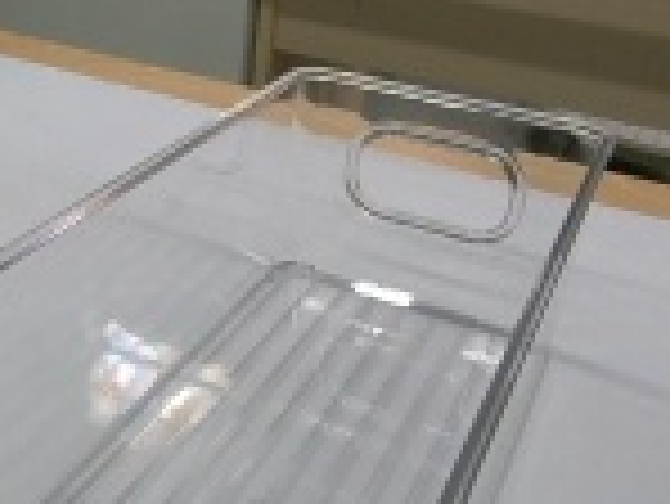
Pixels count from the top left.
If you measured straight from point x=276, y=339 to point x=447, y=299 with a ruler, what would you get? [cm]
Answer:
about 6.2 centimetres
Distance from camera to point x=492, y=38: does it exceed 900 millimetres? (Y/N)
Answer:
Y
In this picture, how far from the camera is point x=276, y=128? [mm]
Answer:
about 311 millimetres
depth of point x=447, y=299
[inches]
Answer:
about 13.2 inches
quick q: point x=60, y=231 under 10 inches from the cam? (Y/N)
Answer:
Y
